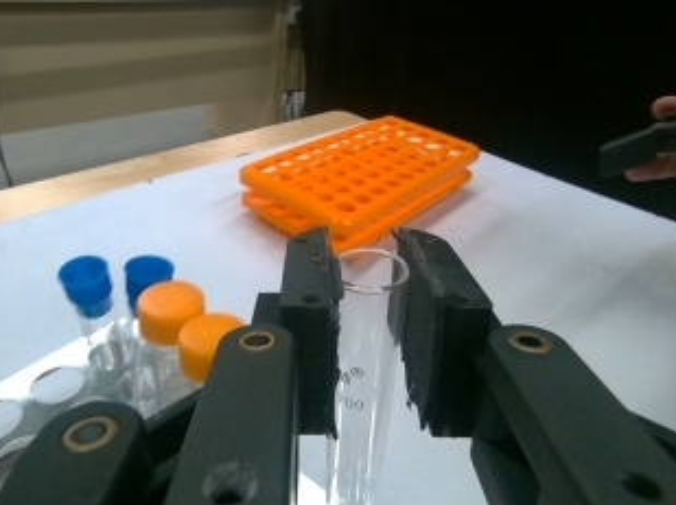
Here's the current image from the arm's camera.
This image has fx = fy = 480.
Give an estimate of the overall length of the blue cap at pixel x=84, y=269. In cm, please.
2.1 cm
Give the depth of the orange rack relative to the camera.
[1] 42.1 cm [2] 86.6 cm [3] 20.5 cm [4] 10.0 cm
[1] 42.1 cm
